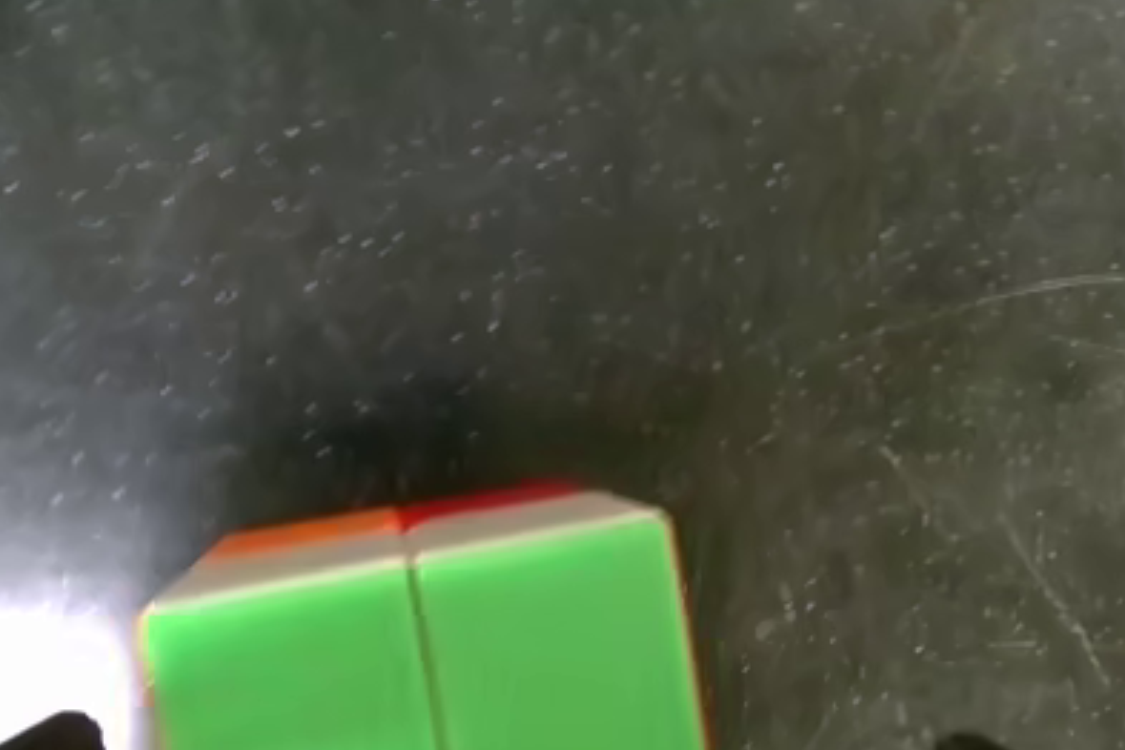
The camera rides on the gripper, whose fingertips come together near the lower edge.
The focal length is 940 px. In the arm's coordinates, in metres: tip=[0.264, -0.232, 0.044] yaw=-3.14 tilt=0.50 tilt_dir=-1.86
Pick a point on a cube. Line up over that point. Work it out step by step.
Cube: at (542, 576)
Going straight down, the gripper lands at: (519, 740)
Gap right in the image ~ 0.002 m
Gap up in the image ~ 0.018 m
Image right, in the arm's axes = (cos(yaw), sin(yaw)) = (cos(-3.14), sin(-3.14)) = (-1.000, -0.002)
Image up, in the arm's axes = (-sin(yaw), cos(yaw)) = (0.002, -1.000)
Move = gap right * image right + gap up * image up = 0.002 * (-1.000, -0.002) + 0.018 * (0.002, -1.000) = (-0.002, -0.018) m
Target = tip + move = (0.264, -0.232) + (-0.002, -0.018) = (0.262, -0.250) m
Length of the move = sqrt((-0.002)**2 + (-0.018)**2) = 0.018 m
Lined up before the move (within 0.02 m)? 0.018 < 0.02, so yes
